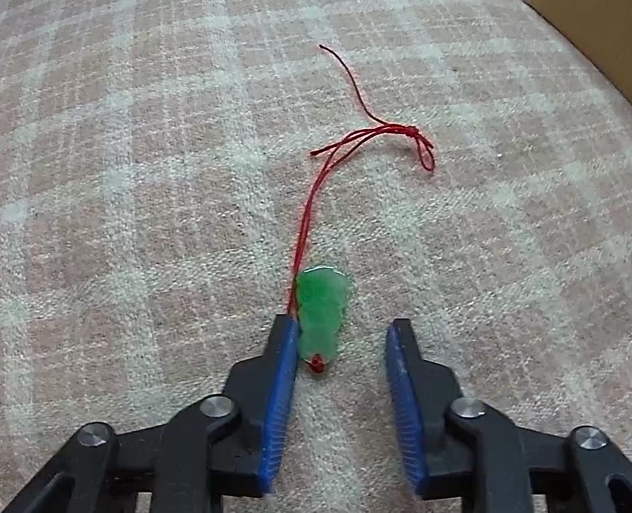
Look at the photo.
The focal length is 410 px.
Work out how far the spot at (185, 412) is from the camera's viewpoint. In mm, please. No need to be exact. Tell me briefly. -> Approximately 79 millimeters.
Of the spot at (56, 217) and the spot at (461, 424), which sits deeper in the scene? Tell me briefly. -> The spot at (56, 217) is further.
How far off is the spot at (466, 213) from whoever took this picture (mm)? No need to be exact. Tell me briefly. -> Looks like 142 millimeters.
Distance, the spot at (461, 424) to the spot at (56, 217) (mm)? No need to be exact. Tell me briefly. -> roughly 144 millimeters
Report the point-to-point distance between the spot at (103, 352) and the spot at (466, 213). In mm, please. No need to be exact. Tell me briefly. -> Around 133 millimeters.
